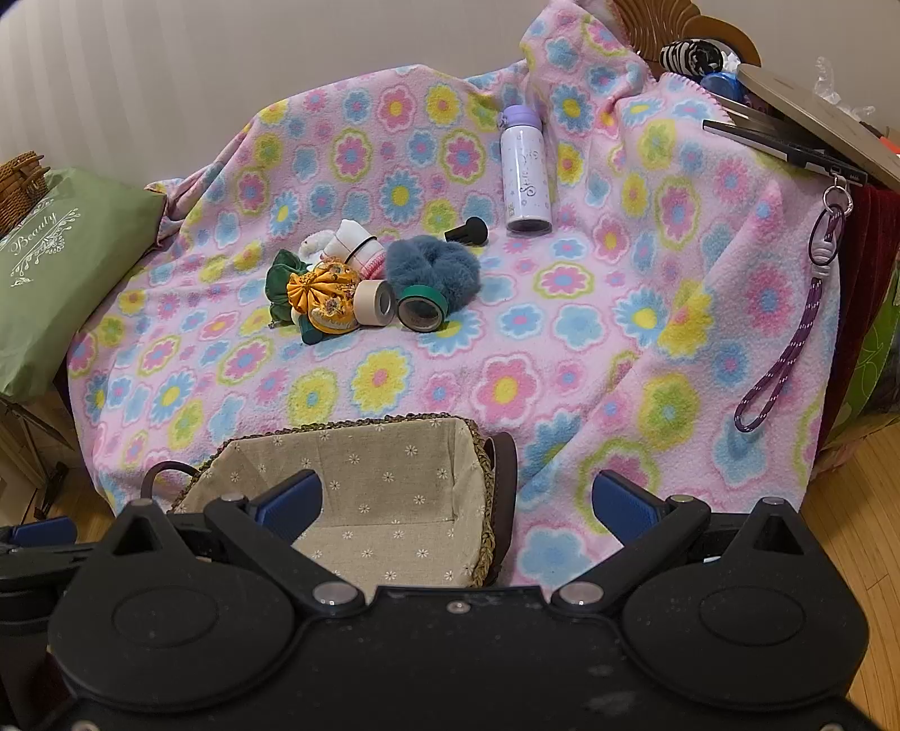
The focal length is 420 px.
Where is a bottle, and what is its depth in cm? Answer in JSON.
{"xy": [526, 194], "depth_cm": 51.1}
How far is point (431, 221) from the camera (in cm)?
57.6
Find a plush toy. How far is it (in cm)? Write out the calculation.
Pixel: (432, 262)
Edges: (386, 257), (479, 285)
Apparent size = sqrt((479 - 386)^2 + (285 - 257)^2) = 97 px
True size ≈ 10.2 cm
Depth = focal length * true size / apparent size = 420 * 10.2 / 97 = 44.2 cm
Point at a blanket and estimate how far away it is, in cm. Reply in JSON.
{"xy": [613, 338], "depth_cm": 35.3}
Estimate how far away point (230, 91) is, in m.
0.510
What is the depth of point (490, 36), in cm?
49.1
